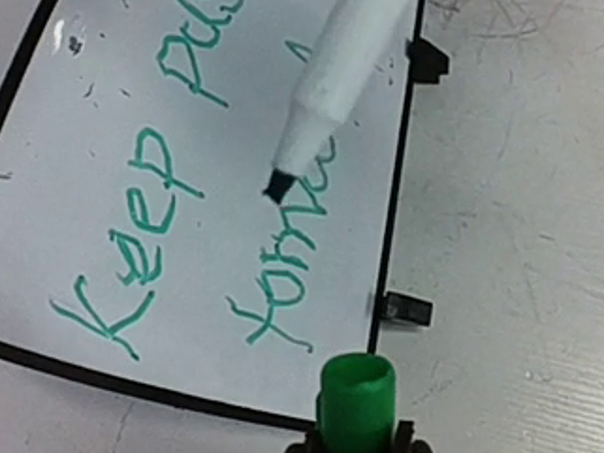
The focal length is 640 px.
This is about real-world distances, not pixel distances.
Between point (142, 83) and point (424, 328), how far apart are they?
19.7 cm

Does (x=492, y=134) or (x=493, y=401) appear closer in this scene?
(x=493, y=401)

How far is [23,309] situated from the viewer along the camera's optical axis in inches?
8.15

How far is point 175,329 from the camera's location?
9.75 inches

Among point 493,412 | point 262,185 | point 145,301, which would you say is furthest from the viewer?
point 493,412

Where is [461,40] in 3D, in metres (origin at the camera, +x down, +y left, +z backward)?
(-0.123, -0.106, -0.403)

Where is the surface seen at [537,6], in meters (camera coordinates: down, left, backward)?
(-0.149, -0.161, -0.400)

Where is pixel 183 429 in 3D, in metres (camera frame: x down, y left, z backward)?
(0.117, 0.068, -0.352)

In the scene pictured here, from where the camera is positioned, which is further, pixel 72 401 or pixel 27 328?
pixel 72 401

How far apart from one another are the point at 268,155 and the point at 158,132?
0.057m

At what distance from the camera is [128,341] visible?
233mm

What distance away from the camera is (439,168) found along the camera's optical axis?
1.231 ft

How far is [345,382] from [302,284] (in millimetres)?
207

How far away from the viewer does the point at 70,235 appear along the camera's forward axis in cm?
22.2

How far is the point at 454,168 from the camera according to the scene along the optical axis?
1.224ft

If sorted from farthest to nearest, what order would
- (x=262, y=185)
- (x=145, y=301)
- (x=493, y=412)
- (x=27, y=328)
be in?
(x=493, y=412), (x=262, y=185), (x=145, y=301), (x=27, y=328)

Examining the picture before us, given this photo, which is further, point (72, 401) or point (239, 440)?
point (72, 401)

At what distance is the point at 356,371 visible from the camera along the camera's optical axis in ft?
0.295

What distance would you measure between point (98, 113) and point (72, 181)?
0.028m

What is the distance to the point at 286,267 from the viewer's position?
29.0 cm

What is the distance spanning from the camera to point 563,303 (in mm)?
330

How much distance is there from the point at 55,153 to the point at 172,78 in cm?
6.2

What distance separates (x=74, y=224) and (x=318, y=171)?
0.128 metres
